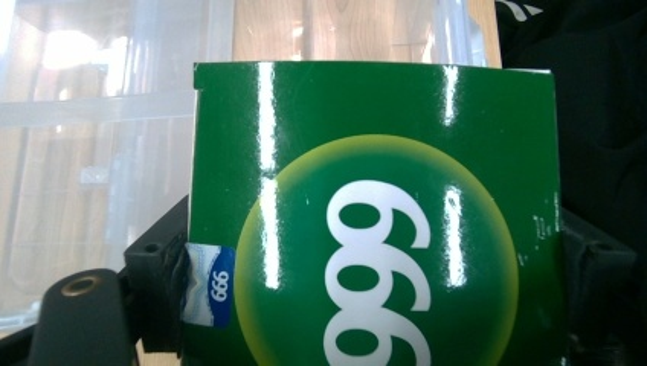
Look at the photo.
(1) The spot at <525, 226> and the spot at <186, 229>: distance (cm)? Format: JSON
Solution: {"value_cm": 7.3}
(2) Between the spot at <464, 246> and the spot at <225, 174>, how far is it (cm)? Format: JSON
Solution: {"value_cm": 5.2}
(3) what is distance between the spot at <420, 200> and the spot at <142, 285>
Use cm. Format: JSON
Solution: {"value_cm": 5.9}
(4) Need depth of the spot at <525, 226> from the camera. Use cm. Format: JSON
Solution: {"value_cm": 7.0}
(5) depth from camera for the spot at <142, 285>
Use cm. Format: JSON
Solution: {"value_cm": 6.6}
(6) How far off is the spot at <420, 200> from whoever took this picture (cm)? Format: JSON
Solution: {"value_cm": 6.9}
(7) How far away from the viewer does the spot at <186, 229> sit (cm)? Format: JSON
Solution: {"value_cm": 7.4}
